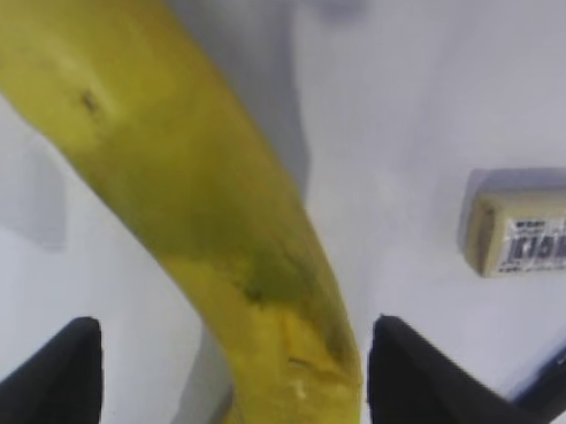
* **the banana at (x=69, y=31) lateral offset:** Left: 3 centimeters.
